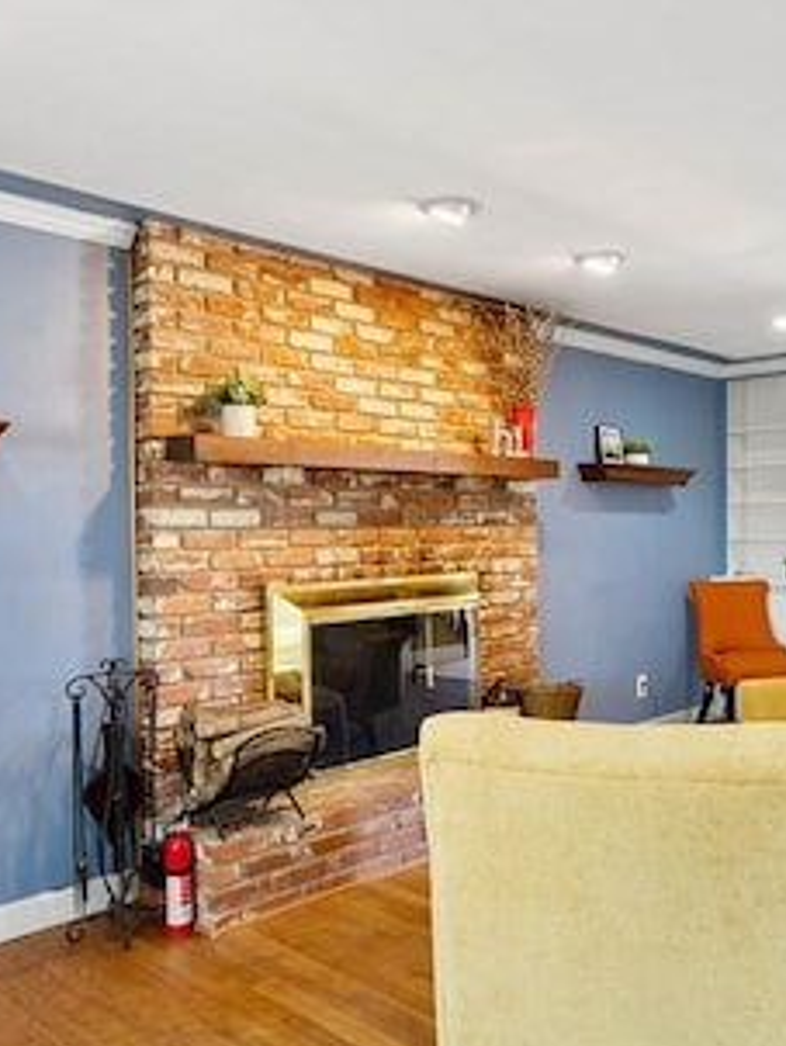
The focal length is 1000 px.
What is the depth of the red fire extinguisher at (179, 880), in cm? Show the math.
Edge pixels: (178, 827), (179, 935)
True span ~ 34.5 cm
Apparent span = sqrt((179 - 178)**2 + (935 - 827)**2) = 108 px
Depth = focal length * true span / apparent span = 1000 * 34.5 / 108 = 319.4 cm
